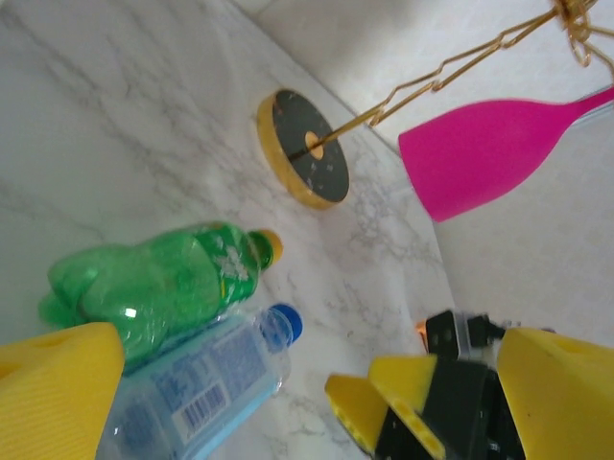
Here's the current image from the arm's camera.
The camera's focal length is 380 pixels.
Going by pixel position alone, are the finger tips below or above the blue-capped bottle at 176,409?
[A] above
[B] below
A
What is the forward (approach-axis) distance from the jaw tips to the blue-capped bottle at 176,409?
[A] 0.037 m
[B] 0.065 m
A
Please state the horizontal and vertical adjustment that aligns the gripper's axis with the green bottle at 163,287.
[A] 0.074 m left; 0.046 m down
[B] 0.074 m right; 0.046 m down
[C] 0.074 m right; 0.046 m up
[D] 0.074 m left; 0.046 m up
A
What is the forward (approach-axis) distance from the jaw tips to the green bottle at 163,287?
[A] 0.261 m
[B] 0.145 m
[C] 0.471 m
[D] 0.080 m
D
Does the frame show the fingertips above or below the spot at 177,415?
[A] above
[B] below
A
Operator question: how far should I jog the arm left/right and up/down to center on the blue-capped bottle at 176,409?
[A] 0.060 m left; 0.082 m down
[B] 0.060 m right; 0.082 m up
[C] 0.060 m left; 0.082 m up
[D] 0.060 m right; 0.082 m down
A
